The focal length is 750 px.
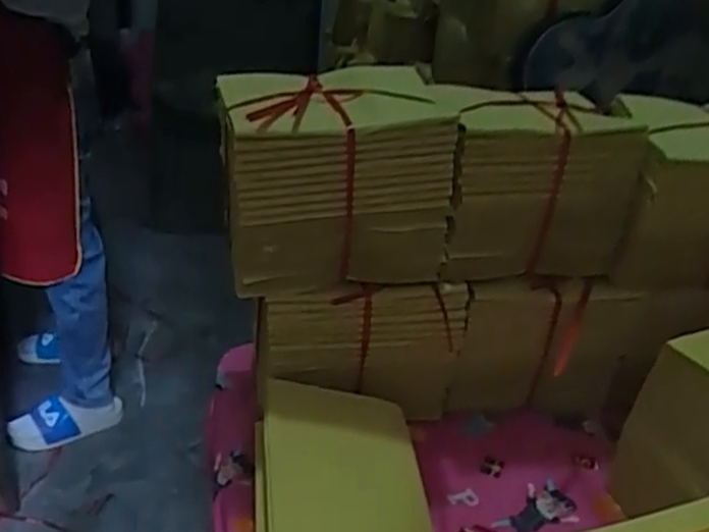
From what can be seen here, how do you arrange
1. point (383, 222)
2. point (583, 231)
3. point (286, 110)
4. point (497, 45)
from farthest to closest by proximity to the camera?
point (497, 45) > point (583, 231) > point (383, 222) > point (286, 110)

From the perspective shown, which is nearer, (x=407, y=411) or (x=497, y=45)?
(x=407, y=411)

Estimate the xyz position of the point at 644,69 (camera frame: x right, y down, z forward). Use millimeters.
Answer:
(489, -331, 1270)

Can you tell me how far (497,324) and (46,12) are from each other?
1.340 meters

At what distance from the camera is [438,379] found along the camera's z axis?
25.00 inches

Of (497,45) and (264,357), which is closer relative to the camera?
(264,357)

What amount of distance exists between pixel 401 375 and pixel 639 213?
0.766 ft

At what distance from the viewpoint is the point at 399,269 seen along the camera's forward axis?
22.66 inches

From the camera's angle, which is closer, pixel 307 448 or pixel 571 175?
pixel 307 448

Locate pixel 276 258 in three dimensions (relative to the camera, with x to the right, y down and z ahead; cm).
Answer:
(-5.6, -0.5, 54.2)

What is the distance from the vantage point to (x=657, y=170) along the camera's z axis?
0.593 meters

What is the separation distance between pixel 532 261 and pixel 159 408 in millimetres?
1231

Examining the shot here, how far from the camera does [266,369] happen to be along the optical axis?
599 millimetres

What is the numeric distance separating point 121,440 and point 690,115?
1.318 meters

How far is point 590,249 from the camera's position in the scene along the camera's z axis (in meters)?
0.619

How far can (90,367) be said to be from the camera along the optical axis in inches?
60.45

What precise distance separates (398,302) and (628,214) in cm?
20.1

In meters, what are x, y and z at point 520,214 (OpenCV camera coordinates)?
(0.129, -0.040, 0.587)

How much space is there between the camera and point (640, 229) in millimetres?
615

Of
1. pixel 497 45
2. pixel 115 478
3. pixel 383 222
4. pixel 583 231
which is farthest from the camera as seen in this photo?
pixel 115 478

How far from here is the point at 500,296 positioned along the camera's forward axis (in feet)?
2.009

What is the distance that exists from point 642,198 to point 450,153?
0.178m

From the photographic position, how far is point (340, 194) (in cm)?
52.4
